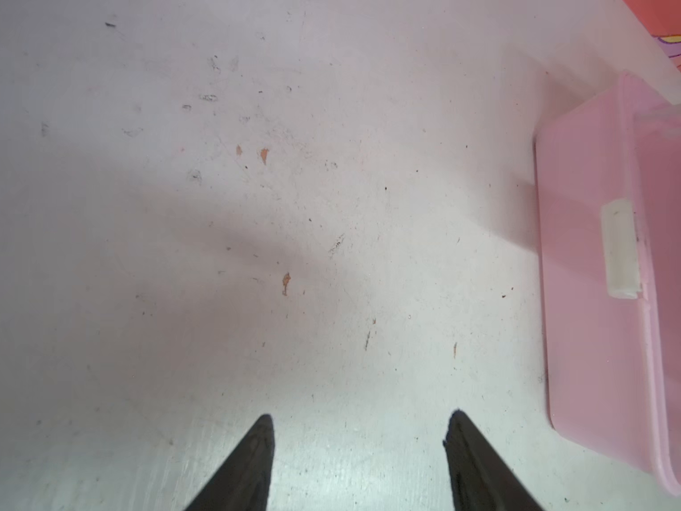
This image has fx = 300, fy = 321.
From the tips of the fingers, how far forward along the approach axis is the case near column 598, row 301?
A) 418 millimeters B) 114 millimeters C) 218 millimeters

B) 114 millimeters

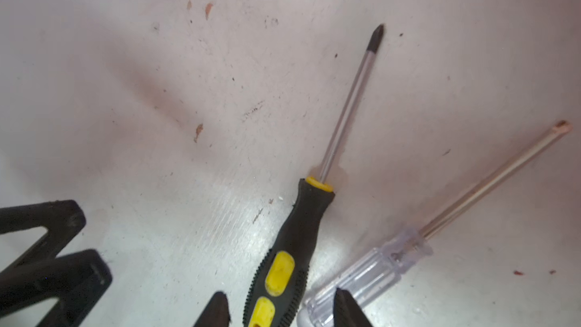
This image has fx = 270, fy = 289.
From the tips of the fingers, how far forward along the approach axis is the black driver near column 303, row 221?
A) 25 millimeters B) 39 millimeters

B) 39 millimeters

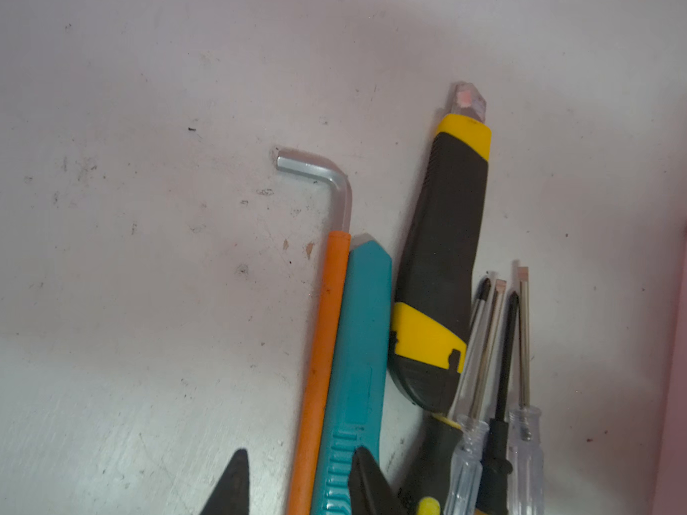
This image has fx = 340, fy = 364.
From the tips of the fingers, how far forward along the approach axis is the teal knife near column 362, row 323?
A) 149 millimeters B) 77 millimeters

B) 77 millimeters

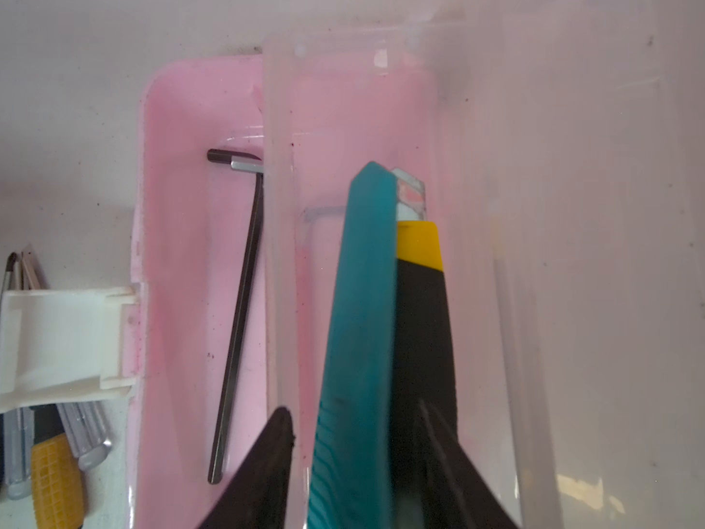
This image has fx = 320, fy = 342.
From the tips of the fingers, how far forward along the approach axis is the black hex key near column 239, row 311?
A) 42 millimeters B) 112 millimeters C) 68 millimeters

B) 112 millimeters

